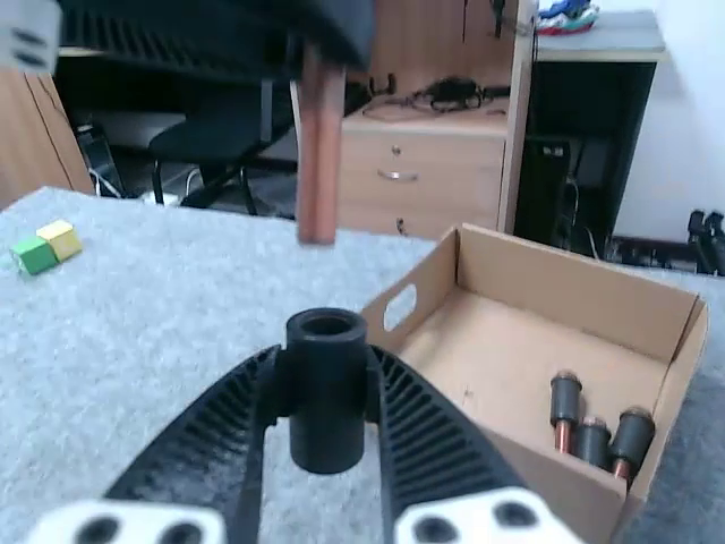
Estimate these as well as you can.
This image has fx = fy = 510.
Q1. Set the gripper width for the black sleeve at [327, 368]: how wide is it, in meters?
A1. roughly 0.022 m

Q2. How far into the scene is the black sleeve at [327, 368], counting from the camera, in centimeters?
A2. 12.2 cm, roughly.

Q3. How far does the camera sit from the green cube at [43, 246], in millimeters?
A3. Estimated at 573 mm.

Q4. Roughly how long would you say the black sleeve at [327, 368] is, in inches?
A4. About 1.6 in.

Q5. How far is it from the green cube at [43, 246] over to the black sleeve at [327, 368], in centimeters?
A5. Roughly 56.6 cm.

